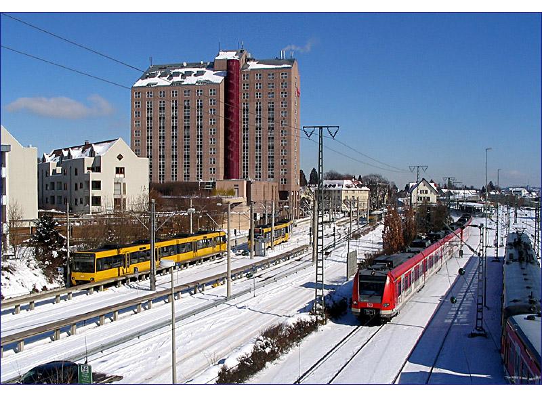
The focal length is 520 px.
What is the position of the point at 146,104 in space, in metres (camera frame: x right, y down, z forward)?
(-18.96, -14.39, 78.56)

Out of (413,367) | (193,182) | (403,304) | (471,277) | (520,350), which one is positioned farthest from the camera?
(193,182)

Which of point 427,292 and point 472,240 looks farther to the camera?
point 472,240

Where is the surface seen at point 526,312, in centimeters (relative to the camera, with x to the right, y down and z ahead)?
(677, 300, 1372)

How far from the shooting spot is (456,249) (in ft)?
137

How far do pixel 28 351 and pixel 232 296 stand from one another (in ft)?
30.1

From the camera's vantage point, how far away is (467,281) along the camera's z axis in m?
29.0

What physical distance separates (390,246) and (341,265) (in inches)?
149

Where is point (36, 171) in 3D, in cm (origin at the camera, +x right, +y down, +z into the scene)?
(-1725, -204, 3806)

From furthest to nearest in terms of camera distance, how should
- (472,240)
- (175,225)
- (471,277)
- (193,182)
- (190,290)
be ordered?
(193,182)
(472,240)
(175,225)
(471,277)
(190,290)

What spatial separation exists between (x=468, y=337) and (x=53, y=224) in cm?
2139

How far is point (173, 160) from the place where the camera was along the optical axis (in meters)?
78.1

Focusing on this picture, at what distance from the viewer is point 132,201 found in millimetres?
51875

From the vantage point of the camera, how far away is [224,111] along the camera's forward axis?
77438mm

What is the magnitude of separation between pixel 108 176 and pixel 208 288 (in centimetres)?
2859

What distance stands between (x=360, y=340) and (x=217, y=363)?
5.46m

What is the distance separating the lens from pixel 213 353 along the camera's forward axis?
14984 millimetres

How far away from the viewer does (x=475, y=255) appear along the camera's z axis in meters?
40.9

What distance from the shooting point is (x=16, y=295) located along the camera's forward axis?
2267 centimetres

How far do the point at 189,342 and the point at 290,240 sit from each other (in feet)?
114

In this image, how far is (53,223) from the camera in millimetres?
28062

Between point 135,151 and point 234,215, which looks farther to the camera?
point 135,151

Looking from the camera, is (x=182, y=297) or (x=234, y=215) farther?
(x=234, y=215)
